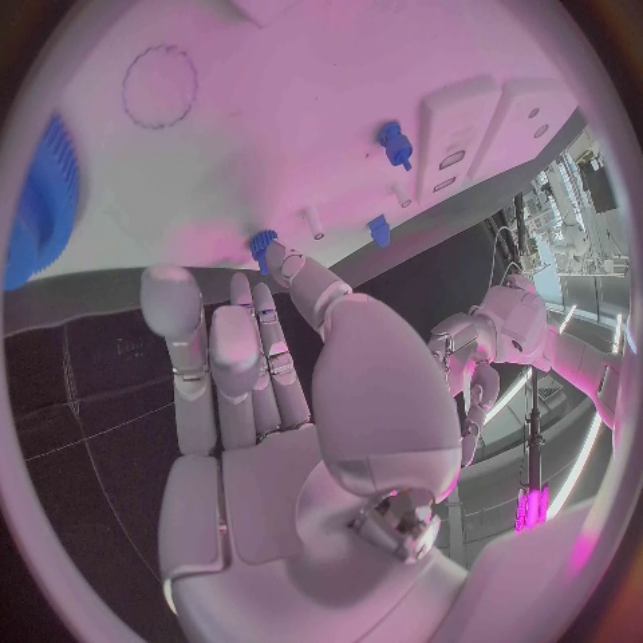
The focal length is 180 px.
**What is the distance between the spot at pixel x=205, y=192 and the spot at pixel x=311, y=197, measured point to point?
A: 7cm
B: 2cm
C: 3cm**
A

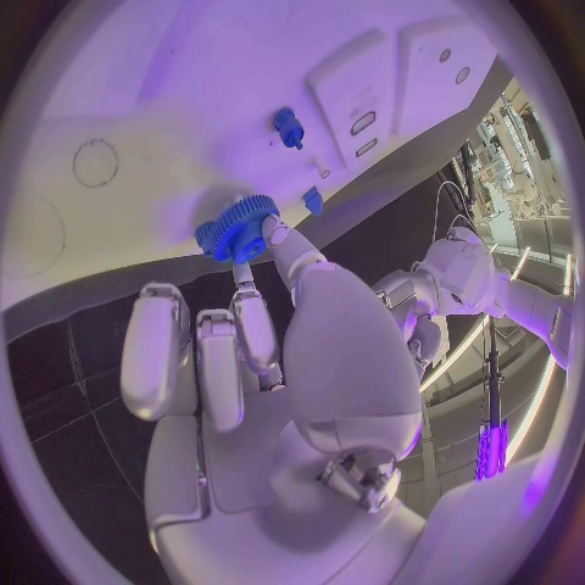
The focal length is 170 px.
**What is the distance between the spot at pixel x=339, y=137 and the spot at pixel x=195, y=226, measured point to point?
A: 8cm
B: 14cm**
B

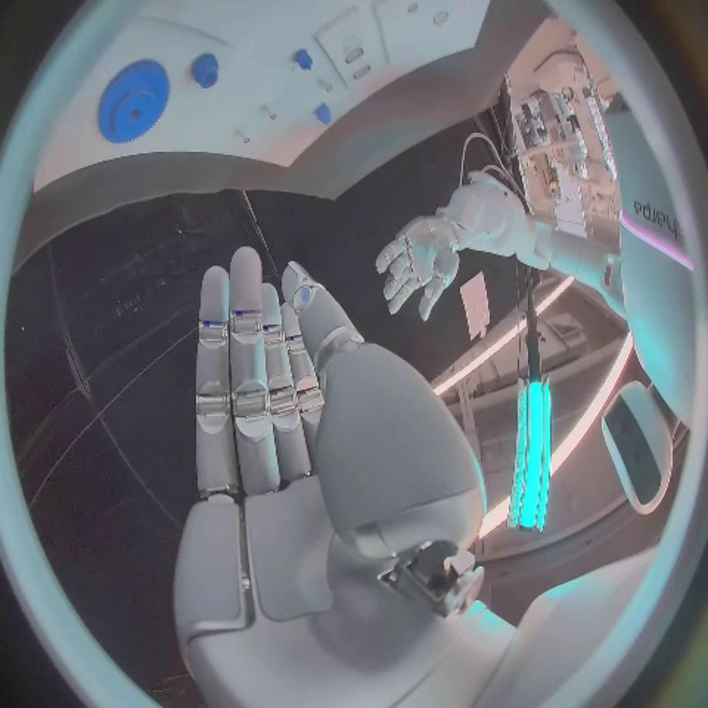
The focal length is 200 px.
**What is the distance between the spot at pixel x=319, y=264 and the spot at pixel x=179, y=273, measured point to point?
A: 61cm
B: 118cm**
A

